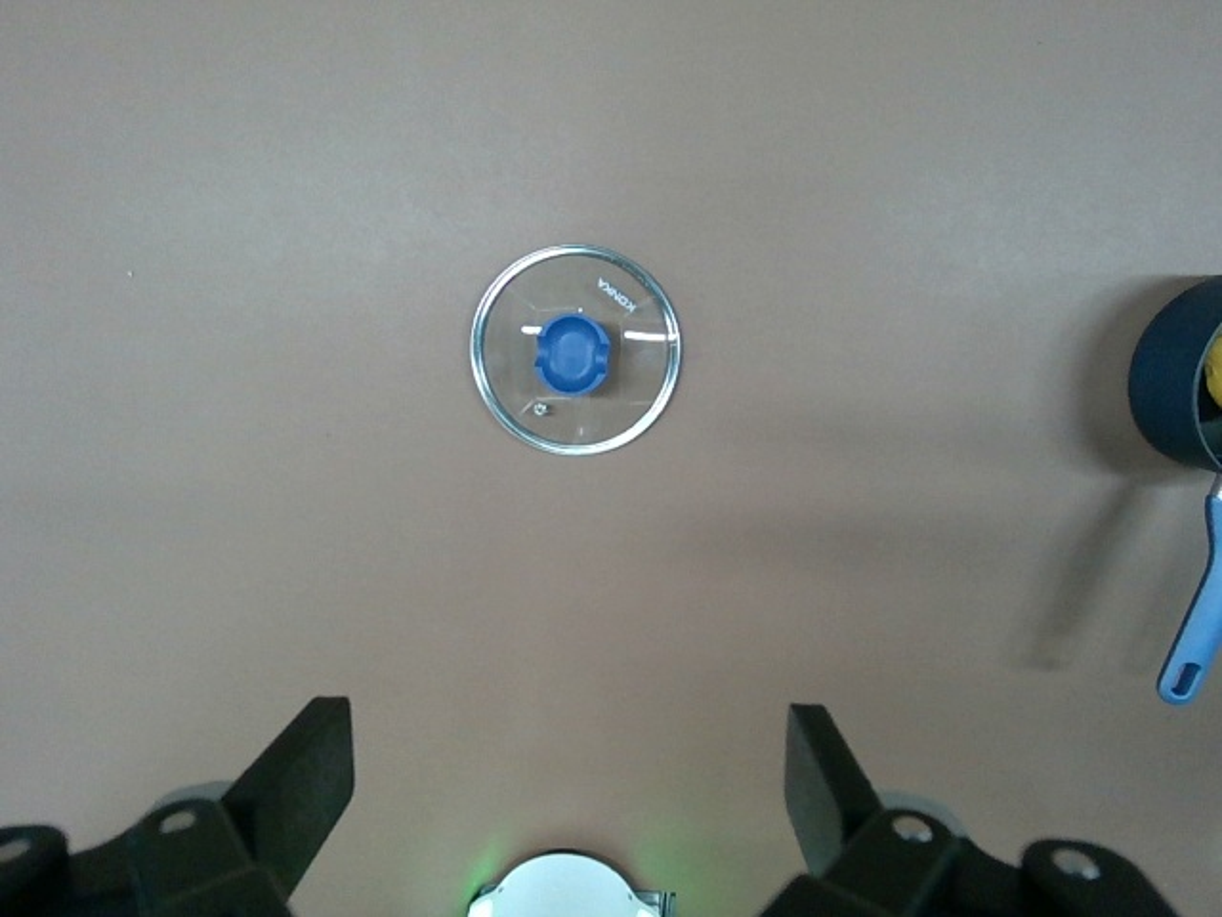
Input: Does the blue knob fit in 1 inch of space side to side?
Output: No.
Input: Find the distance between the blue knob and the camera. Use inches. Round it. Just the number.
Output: 22
